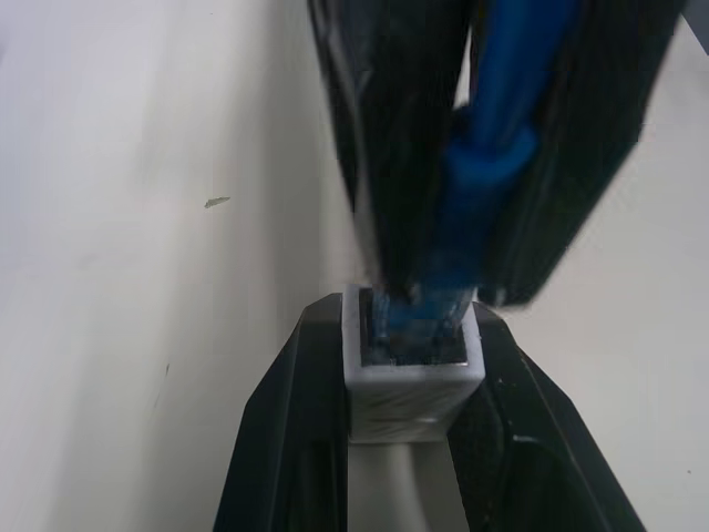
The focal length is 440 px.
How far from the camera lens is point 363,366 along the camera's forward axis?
0.212 ft

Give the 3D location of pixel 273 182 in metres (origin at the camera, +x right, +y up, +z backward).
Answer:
(-0.023, 0.024, -0.123)

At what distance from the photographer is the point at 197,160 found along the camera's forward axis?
0.415 feet

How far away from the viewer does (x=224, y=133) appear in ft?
0.431

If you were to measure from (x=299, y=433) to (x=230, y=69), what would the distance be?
129 mm

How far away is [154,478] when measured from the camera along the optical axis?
3.42 inches

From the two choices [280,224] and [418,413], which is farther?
[280,224]

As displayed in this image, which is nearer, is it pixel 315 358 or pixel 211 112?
pixel 315 358

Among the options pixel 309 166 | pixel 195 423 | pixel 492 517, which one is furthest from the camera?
pixel 309 166

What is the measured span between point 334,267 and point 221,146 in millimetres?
53

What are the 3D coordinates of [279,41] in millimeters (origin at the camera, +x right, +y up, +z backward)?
(-26, 80, -152)

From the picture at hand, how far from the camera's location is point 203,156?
12.7 centimetres

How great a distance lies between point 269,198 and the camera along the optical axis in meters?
0.120

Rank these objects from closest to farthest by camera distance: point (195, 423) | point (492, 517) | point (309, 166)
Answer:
point (492, 517) → point (195, 423) → point (309, 166)

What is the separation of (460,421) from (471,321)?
18 mm

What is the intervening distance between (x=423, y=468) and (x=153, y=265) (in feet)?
0.262

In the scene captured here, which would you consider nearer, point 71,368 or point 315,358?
point 315,358

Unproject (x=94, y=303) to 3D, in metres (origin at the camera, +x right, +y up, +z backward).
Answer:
(-0.063, -0.009, -0.105)

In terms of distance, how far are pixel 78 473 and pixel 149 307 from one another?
37 millimetres

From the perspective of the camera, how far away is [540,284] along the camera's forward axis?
53mm

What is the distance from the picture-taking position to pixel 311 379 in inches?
2.51

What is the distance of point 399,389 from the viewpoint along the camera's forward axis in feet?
0.216

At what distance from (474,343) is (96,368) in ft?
0.272
